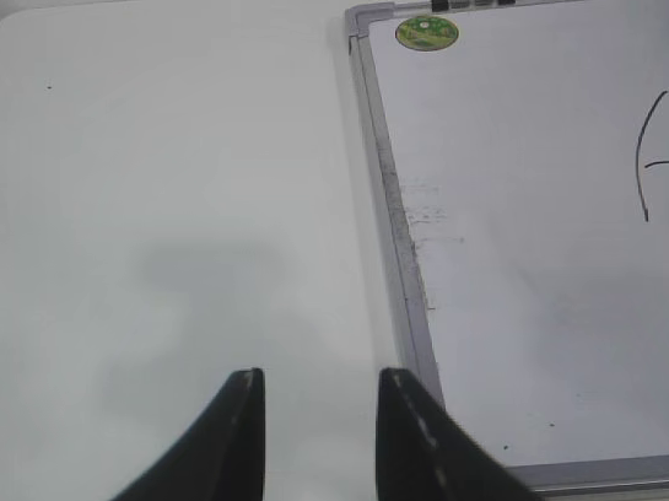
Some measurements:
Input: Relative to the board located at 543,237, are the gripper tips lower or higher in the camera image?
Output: Lower.
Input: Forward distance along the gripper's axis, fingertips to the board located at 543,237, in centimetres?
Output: Around 26.6 cm.
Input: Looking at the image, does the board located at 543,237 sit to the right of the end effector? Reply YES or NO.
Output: YES.
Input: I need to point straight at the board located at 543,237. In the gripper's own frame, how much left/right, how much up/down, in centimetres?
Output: 14.4 cm right and 5.3 cm down.
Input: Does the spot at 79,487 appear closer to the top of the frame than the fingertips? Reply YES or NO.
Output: NO.
